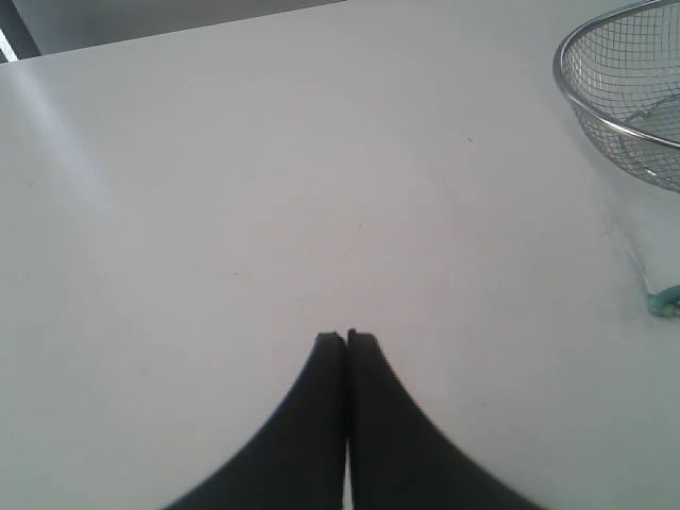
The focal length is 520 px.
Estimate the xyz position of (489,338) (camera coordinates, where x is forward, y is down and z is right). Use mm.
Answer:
(267, 54, 77)

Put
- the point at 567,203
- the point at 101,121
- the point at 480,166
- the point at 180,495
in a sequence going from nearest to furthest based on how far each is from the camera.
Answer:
the point at 180,495, the point at 567,203, the point at 480,166, the point at 101,121

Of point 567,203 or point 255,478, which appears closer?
point 255,478

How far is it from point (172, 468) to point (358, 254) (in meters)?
0.154

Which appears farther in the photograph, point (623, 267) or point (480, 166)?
point (480, 166)

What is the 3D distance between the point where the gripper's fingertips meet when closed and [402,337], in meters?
0.160

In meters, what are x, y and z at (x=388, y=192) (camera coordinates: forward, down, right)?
(0.368, -0.027, 0.035)

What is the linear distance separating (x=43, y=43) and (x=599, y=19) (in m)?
0.970

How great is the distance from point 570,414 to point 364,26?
48.1cm

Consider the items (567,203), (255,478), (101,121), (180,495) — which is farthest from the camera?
(101,121)

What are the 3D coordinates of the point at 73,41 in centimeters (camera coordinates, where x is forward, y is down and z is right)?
(96.0, -34.4, -48.1)

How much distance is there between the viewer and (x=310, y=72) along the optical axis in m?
0.523

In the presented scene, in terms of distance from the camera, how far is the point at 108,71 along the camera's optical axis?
590 millimetres

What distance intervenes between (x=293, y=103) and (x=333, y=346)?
0.400m

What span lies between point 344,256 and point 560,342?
13.1 cm

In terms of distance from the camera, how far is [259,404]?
25.6 centimetres

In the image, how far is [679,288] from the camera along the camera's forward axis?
10.70 inches

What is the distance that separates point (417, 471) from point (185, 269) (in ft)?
0.953

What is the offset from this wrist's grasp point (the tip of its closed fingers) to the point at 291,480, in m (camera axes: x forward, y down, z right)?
(-0.055, -0.001, -0.007)

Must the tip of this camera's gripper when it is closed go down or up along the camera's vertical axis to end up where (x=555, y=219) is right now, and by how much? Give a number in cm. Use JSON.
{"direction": "up", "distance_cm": 3.9}

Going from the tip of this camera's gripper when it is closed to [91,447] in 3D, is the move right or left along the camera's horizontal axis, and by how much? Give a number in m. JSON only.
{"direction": "left", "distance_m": 0.119}

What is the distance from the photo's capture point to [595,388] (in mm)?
240

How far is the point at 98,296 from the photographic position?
328mm

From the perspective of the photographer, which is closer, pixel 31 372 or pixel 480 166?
pixel 31 372

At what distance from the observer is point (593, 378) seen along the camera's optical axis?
0.244m

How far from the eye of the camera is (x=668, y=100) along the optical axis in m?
0.393

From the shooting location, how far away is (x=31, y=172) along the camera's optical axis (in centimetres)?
45.1
